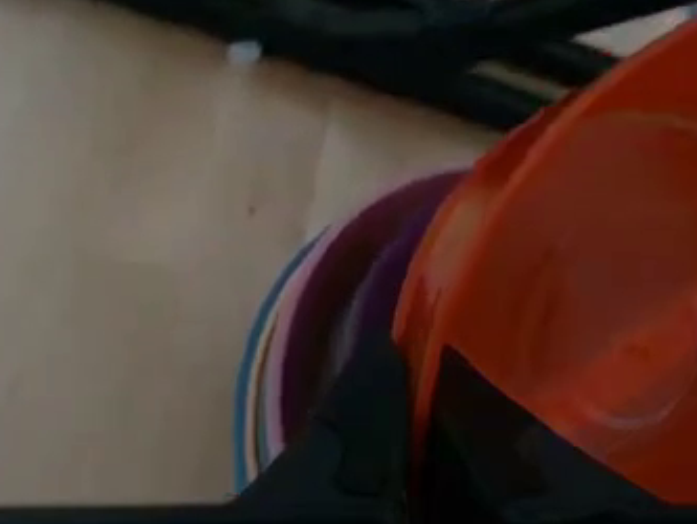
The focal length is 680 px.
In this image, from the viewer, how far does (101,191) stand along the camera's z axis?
279 mm

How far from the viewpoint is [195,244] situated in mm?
279

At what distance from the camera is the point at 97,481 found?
0.225 metres

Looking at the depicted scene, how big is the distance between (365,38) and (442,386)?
0.936 feet

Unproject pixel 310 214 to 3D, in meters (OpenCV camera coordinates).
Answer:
(-0.017, -0.021, 0.304)

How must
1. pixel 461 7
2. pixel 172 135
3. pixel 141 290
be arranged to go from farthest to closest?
pixel 461 7 → pixel 172 135 → pixel 141 290

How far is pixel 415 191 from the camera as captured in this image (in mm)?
197

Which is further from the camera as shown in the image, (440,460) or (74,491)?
(74,491)

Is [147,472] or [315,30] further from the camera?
[315,30]

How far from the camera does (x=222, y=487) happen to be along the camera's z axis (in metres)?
0.236

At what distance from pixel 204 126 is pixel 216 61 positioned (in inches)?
1.68

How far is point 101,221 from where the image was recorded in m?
0.272

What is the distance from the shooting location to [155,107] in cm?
30.8

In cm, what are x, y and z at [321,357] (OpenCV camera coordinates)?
(-0.7, 2.4, 17.6)

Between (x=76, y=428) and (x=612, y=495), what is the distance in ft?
0.690

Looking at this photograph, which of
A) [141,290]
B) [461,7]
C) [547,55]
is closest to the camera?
[141,290]

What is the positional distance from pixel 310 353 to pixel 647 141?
9.3cm

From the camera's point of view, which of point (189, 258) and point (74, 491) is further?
point (189, 258)

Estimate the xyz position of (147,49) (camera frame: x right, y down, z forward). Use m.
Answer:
(-0.097, -0.103, 0.324)

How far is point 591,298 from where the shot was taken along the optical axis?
145 mm

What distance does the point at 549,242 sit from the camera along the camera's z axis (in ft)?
0.449

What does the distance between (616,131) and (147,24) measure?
0.266m

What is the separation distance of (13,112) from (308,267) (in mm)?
179
